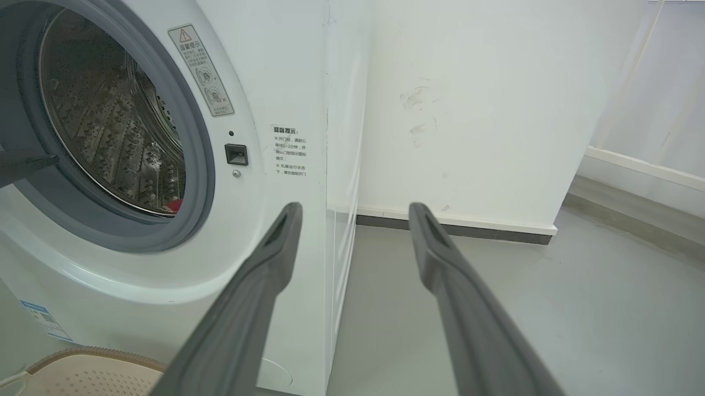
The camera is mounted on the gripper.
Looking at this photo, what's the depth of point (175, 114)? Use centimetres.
roughly 27.3 centimetres
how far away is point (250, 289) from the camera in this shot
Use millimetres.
roughly 74 millimetres
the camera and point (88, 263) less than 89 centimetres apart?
yes
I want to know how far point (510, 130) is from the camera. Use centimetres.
roughly 79.4 centimetres
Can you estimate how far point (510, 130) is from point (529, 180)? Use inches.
roughly 7.2 inches
